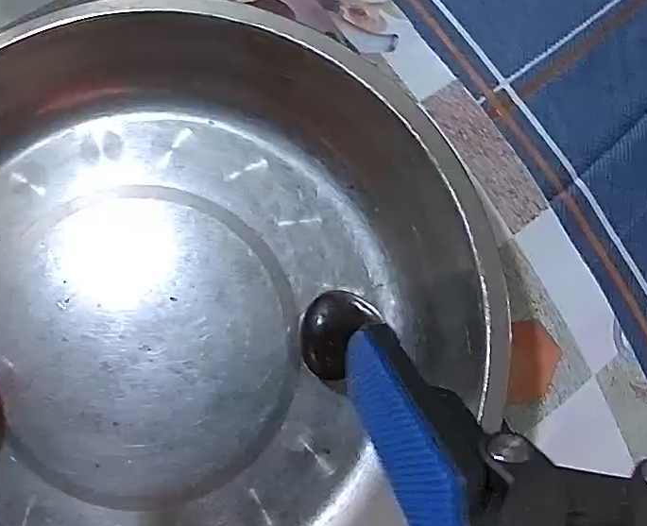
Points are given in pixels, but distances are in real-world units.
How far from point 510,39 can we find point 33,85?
7.68 inches

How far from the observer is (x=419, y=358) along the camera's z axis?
7.39 inches

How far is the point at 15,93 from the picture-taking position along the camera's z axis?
0.599ft

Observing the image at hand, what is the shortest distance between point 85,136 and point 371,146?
0.344 ft

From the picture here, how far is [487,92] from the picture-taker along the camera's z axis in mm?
219

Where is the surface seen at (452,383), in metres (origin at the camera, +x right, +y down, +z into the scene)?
(0.041, 0.038, 0.176)

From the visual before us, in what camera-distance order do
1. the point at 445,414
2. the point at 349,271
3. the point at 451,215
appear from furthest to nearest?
1. the point at 349,271
2. the point at 451,215
3. the point at 445,414

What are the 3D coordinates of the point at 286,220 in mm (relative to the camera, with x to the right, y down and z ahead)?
(-13, -15, 200)

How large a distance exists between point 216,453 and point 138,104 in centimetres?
12.8

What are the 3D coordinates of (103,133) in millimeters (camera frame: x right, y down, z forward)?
(-81, -48, 199)

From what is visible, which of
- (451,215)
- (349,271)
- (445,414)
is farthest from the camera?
(349,271)

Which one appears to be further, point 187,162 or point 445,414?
point 187,162

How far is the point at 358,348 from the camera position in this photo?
11.8 centimetres

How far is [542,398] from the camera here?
195 mm

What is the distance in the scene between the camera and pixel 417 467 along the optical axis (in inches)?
3.46

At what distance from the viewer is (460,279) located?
0.176m

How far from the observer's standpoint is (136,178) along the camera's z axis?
0.199m

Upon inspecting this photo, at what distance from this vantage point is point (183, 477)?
0.180 meters

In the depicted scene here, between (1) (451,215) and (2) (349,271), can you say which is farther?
(2) (349,271)

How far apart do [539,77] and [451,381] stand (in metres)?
0.130

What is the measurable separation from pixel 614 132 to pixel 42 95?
0.232 meters

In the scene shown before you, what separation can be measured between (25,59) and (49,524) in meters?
0.168
